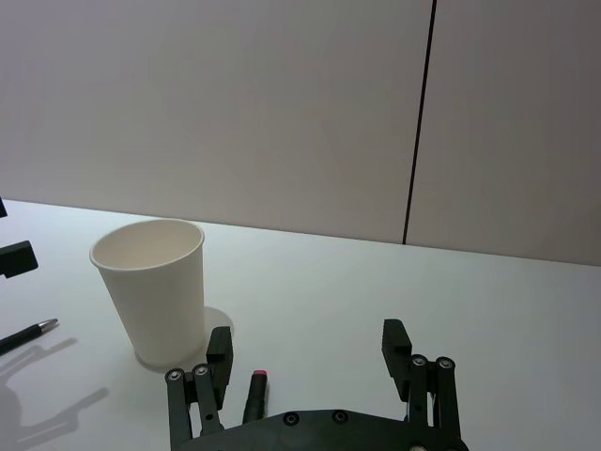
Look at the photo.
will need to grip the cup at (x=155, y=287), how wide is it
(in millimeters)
74 millimeters

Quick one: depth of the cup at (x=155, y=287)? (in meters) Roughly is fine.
I'd say 0.28 meters.

